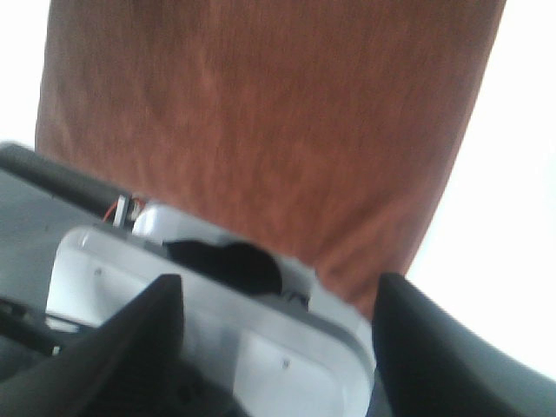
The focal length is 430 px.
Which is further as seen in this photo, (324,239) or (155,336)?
(324,239)

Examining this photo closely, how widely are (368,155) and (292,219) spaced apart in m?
0.07

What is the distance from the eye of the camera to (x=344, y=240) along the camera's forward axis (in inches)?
11.91

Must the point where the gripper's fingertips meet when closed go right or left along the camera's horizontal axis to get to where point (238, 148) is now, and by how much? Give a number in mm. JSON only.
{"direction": "left", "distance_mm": 29}

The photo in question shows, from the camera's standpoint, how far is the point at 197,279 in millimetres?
585

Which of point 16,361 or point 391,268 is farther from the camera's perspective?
point 16,361

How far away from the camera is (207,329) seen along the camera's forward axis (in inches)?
21.96

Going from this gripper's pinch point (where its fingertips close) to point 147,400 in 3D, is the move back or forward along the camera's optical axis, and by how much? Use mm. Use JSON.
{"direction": "back", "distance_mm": 29}

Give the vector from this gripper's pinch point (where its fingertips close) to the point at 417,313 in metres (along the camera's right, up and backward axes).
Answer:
(0.030, 0.005, 0.026)

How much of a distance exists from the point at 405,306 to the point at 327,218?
207 millimetres

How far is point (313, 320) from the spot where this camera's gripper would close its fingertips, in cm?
46.2

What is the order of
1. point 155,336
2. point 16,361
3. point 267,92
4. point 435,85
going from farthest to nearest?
point 16,361 > point 267,92 > point 435,85 > point 155,336

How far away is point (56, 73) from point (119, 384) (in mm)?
359

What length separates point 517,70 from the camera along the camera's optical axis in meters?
0.25

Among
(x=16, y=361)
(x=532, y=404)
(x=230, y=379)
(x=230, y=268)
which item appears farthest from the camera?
(x=230, y=268)

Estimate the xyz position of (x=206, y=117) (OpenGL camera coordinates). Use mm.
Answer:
(-54, 56, -324)

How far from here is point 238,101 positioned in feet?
1.02

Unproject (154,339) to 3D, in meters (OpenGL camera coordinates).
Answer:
(-0.027, -0.031, -0.094)

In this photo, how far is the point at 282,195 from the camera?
313 millimetres

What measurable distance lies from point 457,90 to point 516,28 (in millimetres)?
44

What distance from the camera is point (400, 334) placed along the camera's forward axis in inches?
3.92

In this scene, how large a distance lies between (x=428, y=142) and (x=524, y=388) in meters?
0.22

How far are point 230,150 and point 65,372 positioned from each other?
0.842 ft

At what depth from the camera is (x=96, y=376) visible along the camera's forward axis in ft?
0.23

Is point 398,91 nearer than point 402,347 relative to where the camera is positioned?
No

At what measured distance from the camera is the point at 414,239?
0.28m

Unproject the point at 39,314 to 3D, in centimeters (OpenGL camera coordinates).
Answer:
(-29.3, -14.9, -53.8)
